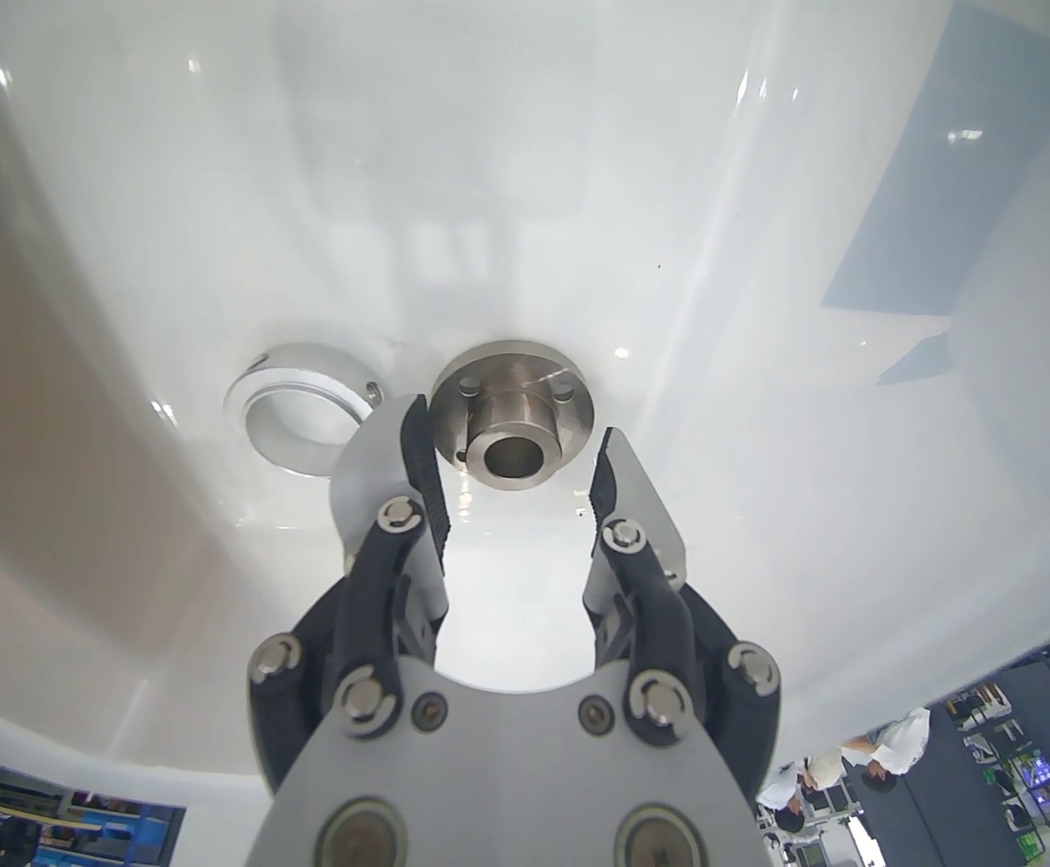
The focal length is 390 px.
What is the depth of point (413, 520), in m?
0.086
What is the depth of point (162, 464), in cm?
13.7
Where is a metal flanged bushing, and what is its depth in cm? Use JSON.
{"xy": [512, 410], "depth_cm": 11.5}
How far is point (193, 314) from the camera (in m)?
0.110
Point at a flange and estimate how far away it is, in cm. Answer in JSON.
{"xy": [289, 392], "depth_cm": 12.6}
